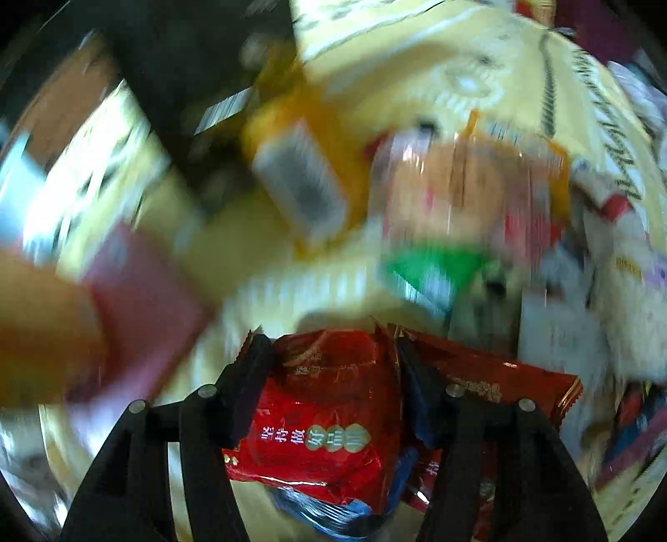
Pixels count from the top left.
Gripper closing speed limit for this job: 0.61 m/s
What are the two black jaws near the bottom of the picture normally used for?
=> Gripping and picking up objects.
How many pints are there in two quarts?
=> There are four pints in two quarts.
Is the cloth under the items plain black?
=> No, it's pale yellow and patterned.
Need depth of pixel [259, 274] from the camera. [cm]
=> 13.5 centimeters.
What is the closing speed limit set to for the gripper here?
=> The gripper's closing speed limit is 0.61 m/s.
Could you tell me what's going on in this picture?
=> A black gripper is positioned around shiny red packets, with other colourful packages scattered over a patterned yellow cloth.
